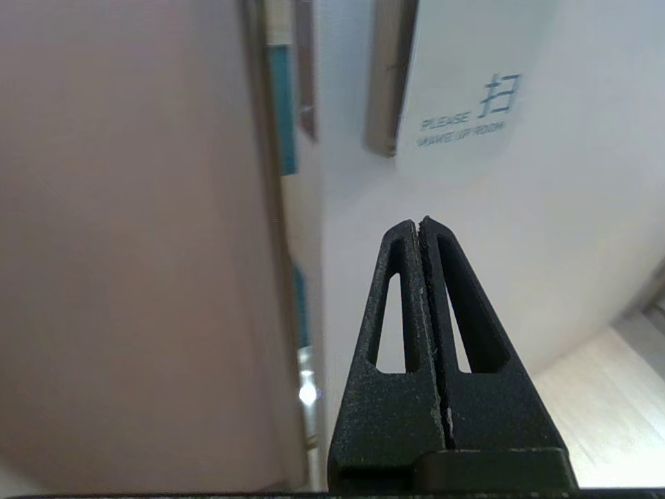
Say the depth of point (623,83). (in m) roughly 0.418 m
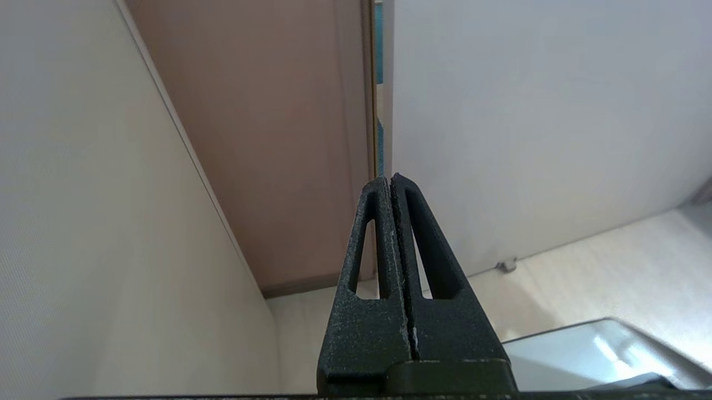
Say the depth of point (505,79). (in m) roughly 0.542 m
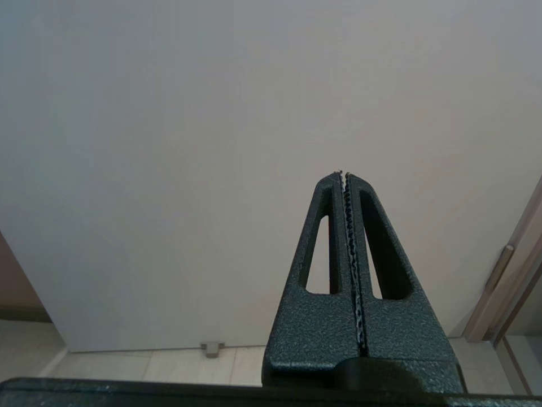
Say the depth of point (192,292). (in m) roughly 0.729 m
